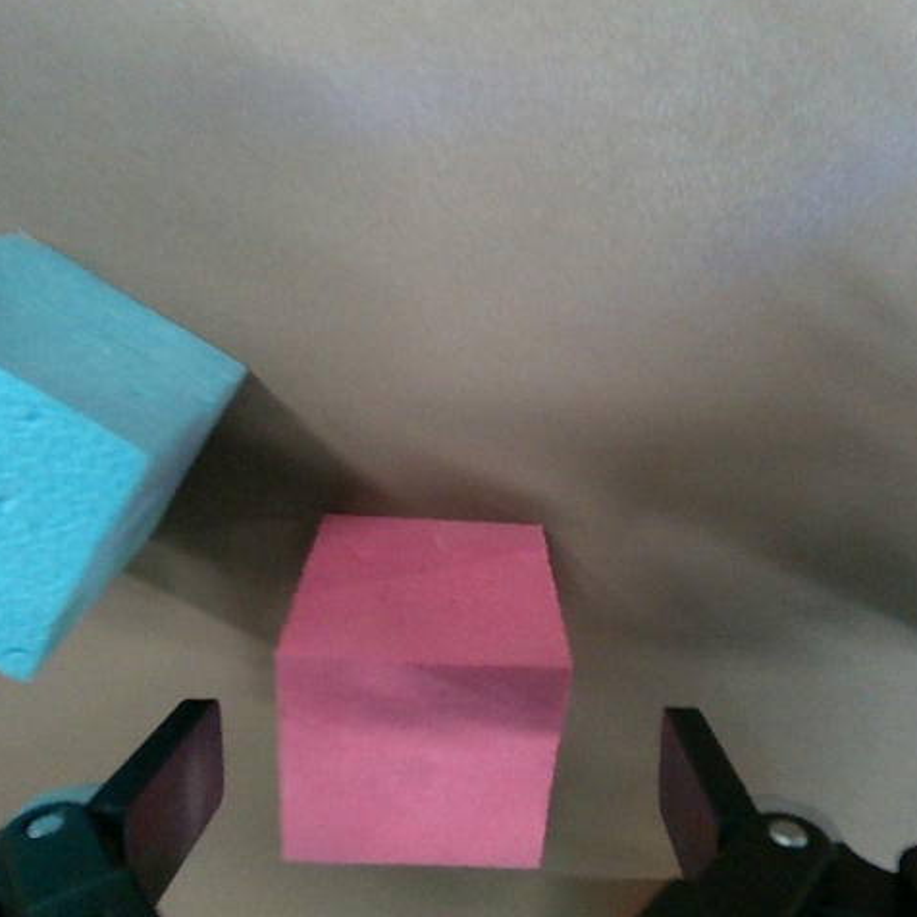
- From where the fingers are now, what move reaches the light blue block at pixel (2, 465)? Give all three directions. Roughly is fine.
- 3 in to the left, 3 in up and 1 in back
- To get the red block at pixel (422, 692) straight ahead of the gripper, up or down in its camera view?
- up
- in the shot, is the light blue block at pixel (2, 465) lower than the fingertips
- no
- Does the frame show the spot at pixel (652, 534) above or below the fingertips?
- above
